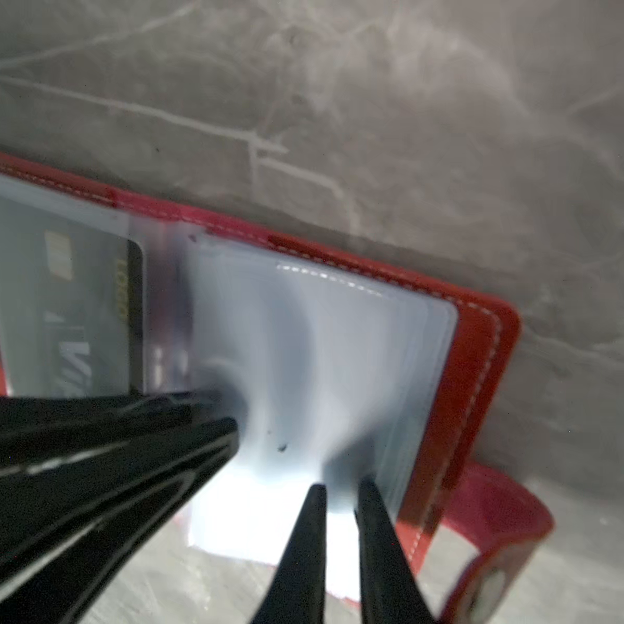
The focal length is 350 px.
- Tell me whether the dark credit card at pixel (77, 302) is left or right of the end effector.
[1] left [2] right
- 1
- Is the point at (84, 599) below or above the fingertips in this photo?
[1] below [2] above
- 1
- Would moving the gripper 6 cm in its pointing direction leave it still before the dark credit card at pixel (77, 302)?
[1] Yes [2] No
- 2
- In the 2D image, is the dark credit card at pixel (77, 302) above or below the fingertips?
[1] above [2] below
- 1
